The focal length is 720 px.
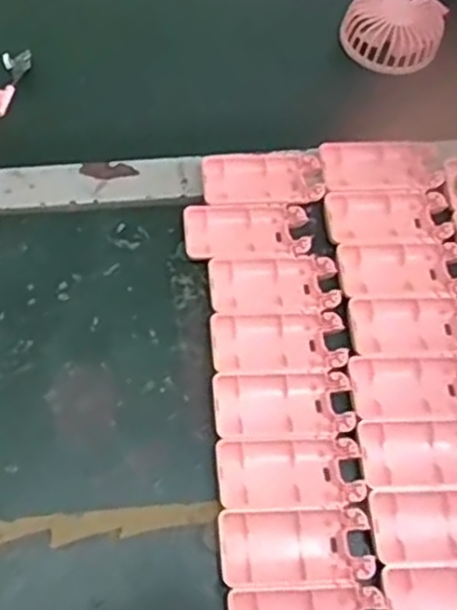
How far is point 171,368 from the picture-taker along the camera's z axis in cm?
51.8

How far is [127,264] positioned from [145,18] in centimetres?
54.4

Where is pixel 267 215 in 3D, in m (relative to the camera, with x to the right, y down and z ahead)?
(0.029, -0.071, 0.565)

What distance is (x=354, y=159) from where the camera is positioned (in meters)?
0.588

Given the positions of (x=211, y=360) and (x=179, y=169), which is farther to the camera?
(x=179, y=169)

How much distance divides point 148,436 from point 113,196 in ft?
0.634

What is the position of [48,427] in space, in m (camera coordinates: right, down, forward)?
(-0.124, 0.084, 0.490)

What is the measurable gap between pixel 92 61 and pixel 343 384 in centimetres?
66.8

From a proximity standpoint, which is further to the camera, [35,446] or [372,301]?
[372,301]

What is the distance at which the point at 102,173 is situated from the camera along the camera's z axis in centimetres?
57.0

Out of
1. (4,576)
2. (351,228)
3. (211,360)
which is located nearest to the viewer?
(4,576)

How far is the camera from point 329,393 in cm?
51.6

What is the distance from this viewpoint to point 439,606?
47.3cm

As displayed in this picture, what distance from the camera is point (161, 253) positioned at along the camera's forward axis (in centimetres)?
55.0

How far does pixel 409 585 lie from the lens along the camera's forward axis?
47.2 centimetres

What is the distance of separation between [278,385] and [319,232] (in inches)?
5.25

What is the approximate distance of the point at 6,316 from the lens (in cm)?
51.7

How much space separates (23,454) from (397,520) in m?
0.248

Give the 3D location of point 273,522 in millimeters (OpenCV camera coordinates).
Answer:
(26, 137, 476)

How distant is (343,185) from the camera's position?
0.581 meters

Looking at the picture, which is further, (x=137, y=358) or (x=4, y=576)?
(x=137, y=358)

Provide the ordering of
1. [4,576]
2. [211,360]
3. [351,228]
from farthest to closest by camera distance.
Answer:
[351,228], [211,360], [4,576]

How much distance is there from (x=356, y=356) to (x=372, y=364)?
1.2cm
